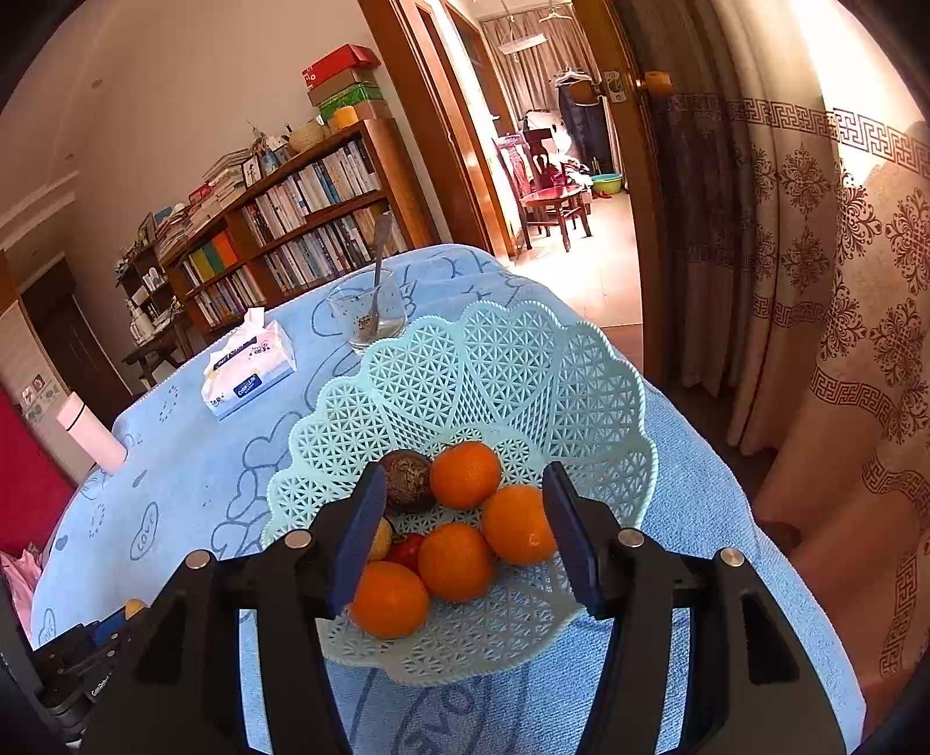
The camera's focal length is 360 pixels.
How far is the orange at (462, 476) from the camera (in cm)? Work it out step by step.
Actual size ≈ 3.7 cm
Endpoints: (432, 492), (497, 459)
Size in pixels = √((497 - 432)² + (492 - 459)²) = 73 px
Distance from the camera = focal length × actual size / size in pixels = 360 × 3.7 / 73 = 18.2 cm
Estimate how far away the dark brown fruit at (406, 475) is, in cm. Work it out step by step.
Actual size ≈ 3.6 cm
Endpoints: (403, 449), (411, 512)
Size in pixels = √((411 - 403)² + (512 - 449)²) = 64 px
Distance from the camera = focal length × actual size / size in pixels = 360 × 3.6 / 64 = 20.2 cm
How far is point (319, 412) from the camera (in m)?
0.236
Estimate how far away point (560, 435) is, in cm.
19.4
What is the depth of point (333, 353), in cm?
39.6
